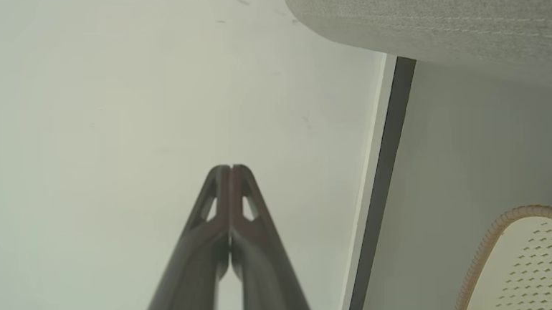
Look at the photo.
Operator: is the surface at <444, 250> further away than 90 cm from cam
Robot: no
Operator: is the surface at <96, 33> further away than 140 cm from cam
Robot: no
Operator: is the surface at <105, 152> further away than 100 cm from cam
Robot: no
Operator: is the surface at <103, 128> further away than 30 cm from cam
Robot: yes
